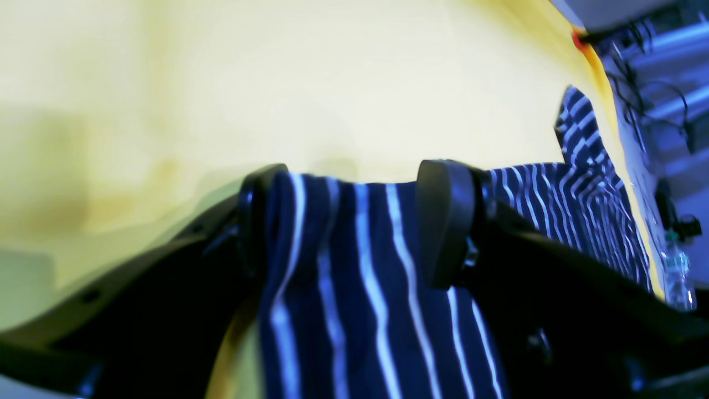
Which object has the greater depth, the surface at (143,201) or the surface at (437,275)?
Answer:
It would be the surface at (143,201).
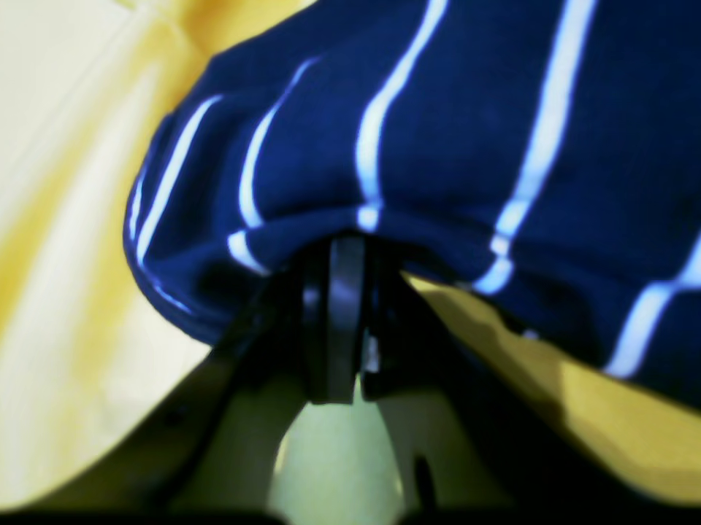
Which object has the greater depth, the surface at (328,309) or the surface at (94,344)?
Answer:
It would be the surface at (94,344).
